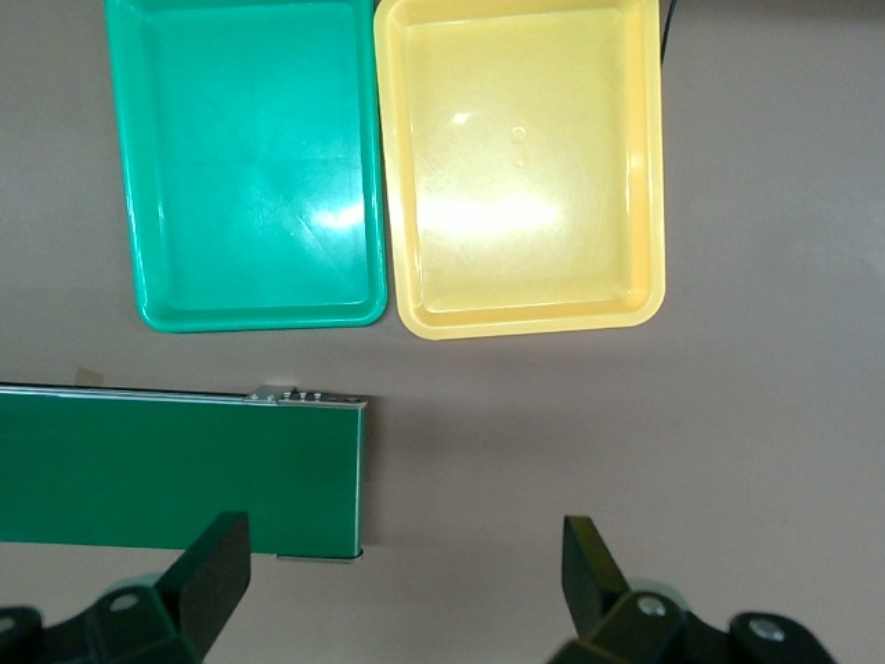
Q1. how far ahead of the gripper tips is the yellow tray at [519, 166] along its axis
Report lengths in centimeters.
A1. Projected onto the approach axis, the distance from the fingertips to the yellow tray at [519, 166] comes to 39.7 cm.

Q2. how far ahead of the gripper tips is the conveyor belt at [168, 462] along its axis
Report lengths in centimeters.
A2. Projected onto the approach axis, the distance from the fingertips to the conveyor belt at [168, 462] comes to 33.6 cm.

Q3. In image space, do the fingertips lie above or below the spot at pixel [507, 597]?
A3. In the frame, the fingertips are above the spot at pixel [507, 597].

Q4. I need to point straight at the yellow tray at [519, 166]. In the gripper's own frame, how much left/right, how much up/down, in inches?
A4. The alignment correction needed for the yellow tray at [519, 166] in the end effector's frame is 3.5 in right and 7.2 in up.

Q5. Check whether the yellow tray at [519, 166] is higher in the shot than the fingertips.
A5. Yes.

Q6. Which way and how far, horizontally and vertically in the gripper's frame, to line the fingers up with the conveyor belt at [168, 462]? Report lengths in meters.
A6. To center the conveyor belt at [168, 462] on the tool axis, the gripper moves 0.251 m left and 0.102 m down.

